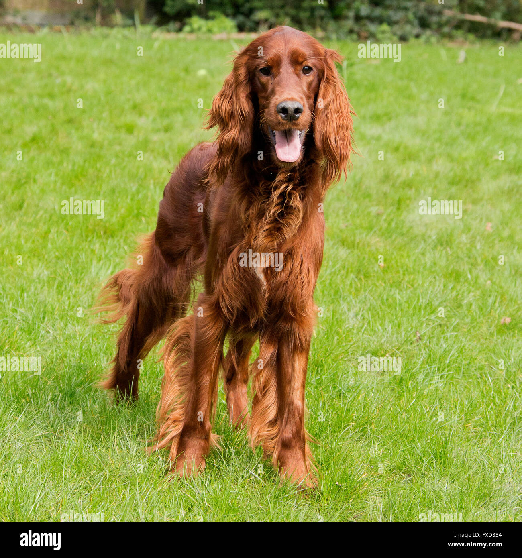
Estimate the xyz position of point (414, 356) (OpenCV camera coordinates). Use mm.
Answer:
(862, 435, 3740)

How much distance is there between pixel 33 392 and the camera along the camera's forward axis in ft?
10.4

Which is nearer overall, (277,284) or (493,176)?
(277,284)

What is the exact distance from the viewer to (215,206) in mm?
2807

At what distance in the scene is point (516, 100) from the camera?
8.95m

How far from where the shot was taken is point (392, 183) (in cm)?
615

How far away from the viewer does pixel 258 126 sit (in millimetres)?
2643

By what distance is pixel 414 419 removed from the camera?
10.1 feet

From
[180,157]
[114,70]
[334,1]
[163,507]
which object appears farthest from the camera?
[334,1]

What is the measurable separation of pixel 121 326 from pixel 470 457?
6.61 ft

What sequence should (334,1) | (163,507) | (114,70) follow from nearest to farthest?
(163,507) → (114,70) → (334,1)

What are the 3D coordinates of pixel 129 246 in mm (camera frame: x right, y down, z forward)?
(-934, -230, 4723)

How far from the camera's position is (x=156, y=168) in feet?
19.8

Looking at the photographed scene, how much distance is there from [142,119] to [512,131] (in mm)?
4234

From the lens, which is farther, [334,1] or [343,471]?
[334,1]

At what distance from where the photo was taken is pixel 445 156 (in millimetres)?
6836

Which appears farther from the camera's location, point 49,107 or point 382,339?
point 49,107

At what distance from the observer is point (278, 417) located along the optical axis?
2.88 m

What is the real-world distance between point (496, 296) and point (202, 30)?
9396 millimetres

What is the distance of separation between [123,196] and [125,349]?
2263mm

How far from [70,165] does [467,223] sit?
3.46 m

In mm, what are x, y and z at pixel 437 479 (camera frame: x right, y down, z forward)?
(724, 822, 2729)

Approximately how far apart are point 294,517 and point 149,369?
1370 mm
